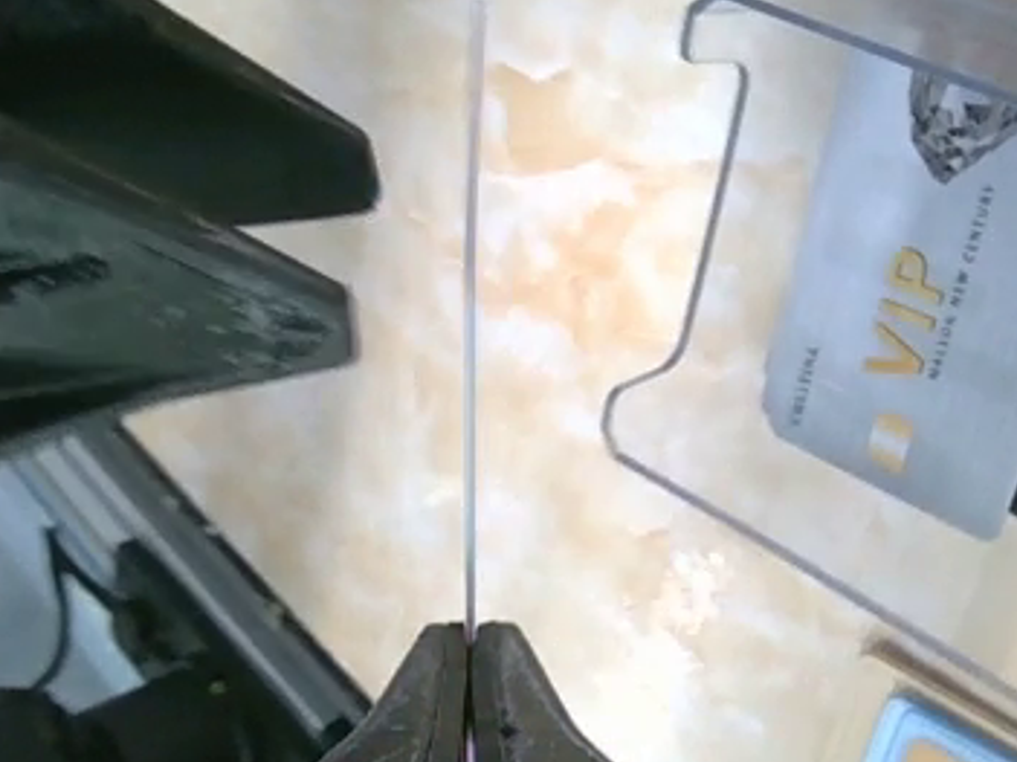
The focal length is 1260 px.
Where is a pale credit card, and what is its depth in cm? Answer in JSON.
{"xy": [963, 201], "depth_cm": 22.5}
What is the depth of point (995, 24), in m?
0.239
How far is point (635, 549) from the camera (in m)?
0.353
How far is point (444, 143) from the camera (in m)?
0.363
